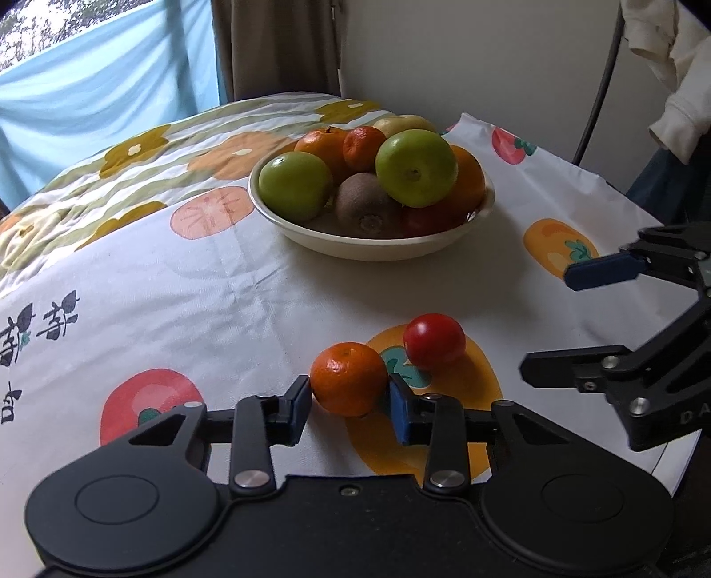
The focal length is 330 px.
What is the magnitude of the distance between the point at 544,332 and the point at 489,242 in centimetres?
9.0

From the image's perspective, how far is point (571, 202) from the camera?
26.7 centimetres

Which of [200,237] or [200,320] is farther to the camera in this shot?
[200,237]

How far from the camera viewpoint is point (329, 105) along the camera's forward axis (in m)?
0.97

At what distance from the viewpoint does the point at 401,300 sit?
0.21 metres

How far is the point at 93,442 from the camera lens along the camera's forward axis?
0.462ft

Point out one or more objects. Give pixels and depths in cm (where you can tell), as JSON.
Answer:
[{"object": "small orange mandarin", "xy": [349, 378], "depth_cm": 13.6}, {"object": "red tomato", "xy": [434, 340], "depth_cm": 16.4}, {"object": "cream bowl", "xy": [369, 248], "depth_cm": 19.5}, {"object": "white sleeve", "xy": [680, 110]}]

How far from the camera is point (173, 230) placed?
262 millimetres

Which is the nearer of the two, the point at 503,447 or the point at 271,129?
the point at 503,447

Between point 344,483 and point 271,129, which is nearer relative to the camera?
point 344,483

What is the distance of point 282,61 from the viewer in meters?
1.13

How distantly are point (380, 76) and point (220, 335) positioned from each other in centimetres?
125.6

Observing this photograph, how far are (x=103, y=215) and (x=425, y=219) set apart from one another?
787 millimetres

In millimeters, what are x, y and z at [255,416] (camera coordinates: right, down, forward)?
(-28, 32, 91)

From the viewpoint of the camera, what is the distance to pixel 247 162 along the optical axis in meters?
0.71

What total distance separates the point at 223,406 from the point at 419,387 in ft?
0.34

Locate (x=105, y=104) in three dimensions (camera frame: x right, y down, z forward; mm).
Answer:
(-1048, -872, 920)

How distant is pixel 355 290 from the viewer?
0.21 meters
